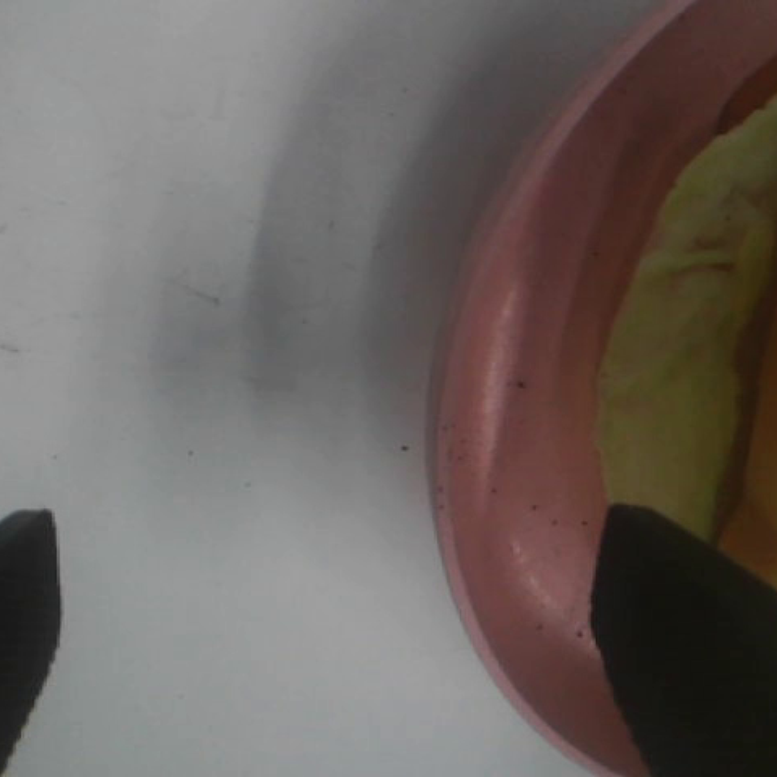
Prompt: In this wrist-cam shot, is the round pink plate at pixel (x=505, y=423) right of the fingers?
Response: yes

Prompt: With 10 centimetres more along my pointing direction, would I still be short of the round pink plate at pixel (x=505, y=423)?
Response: no

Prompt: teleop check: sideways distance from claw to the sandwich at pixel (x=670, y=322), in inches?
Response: 2.9 inches right

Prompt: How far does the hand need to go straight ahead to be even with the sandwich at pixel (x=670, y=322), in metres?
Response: roughly 0.060 metres

